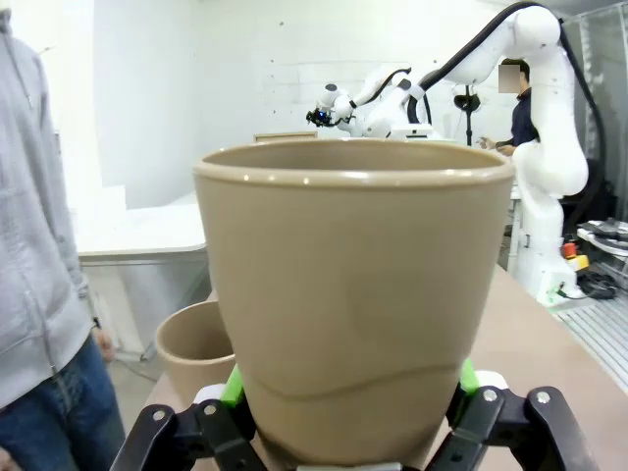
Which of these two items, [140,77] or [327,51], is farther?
[327,51]

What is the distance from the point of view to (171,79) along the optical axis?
2.459 metres

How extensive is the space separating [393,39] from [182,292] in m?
3.140

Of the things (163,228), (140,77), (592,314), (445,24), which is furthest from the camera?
(445,24)

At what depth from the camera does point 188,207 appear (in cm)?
148.1

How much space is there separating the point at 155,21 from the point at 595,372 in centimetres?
290.2

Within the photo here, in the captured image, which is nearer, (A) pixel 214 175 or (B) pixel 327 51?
(A) pixel 214 175

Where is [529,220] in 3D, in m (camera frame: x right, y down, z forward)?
(0.524, -0.053, 0.762)

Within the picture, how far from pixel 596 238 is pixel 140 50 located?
2.611 m

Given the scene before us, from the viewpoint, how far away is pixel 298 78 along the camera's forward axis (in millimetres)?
3366

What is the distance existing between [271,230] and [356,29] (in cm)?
380.2

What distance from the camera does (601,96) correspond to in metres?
2.693

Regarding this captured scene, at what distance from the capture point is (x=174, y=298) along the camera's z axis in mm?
2503

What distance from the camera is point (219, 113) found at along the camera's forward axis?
3.361 meters

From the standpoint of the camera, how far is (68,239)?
51.9 cm

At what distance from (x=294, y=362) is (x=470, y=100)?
2216 mm

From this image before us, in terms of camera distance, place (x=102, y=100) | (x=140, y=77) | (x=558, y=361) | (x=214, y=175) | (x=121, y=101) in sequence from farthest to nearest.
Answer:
(x=140, y=77)
(x=121, y=101)
(x=102, y=100)
(x=558, y=361)
(x=214, y=175)

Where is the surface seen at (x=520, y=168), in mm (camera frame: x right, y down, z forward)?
(516, -185, 779)

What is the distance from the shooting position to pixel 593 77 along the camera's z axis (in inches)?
106.70

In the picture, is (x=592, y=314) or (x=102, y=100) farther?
(x=102, y=100)

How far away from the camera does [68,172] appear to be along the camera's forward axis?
1.543 m

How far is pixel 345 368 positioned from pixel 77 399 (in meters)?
0.618

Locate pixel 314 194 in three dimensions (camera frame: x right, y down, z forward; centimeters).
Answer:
(0.0, -0.7, 5.4)
